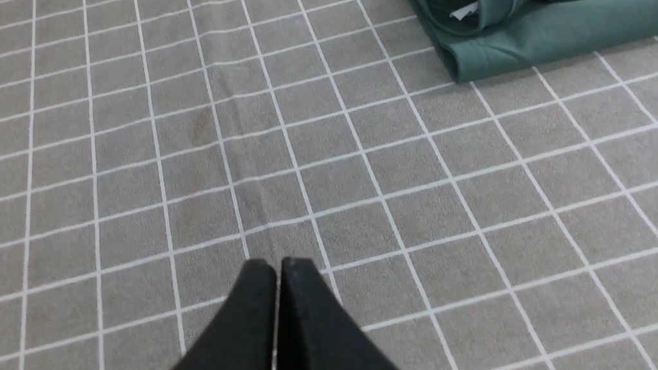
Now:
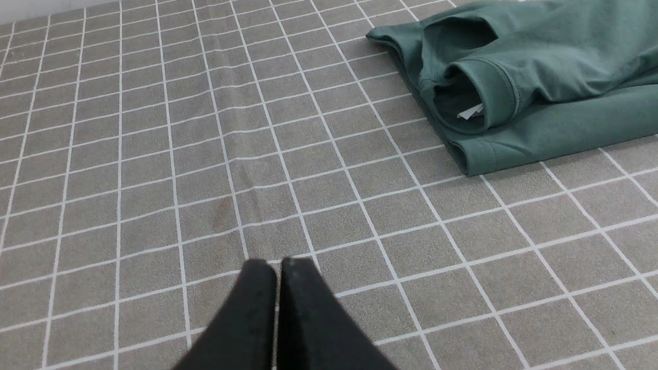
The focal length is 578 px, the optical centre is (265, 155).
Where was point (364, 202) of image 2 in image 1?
[349, 112]
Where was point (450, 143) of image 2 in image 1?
[441, 46]
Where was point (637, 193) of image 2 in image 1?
[629, 102]
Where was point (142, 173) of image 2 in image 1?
[113, 78]
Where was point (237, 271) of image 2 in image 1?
[218, 188]
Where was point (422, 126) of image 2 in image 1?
[411, 25]
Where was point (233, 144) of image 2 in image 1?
[210, 46]
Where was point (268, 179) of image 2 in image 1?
[249, 87]
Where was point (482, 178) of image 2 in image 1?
[472, 85]
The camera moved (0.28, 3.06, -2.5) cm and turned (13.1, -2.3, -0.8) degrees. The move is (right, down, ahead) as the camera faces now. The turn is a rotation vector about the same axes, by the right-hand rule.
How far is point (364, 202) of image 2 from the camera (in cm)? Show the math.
Same point in image 1: (349, 112)
Lens distortion: small
With the camera's turn undone = (349, 112) rotated by (-13.1, 2.3, 0.8) degrees = (374, 246)
Parallax in y = 246 - 202 = 44 px
Pixels from centre = 246 - 155 = 91 px
Depth = (focal length * move down - pixels from centre * move ahead) / parallax = (578 * 3.06 - 91 * (-2.5)) / 44 = (1768.68 - (-227.5)) / 44 = 1996.18 / 44 = 45.4 cm
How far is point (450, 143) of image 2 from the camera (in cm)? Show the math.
Same point in image 1: (441, 46)
Lens distortion: small
With the camera's turn undone = (441, 46) rotated by (-13.1, 2.3, 0.8) degrees = (464, 182)
Parallax in y = 182 - 143 = 39 px
Pixels from centre = 182 - 155 = 27 px
Depth = (focal length * move down - pixels from centre * move ahead) / parallax = (578 * 3.06 - 27 * (-2.5)) / 39 = (1768.68 - (-67.5)) / 39 = 1836.18 / 39 = 47.1 cm
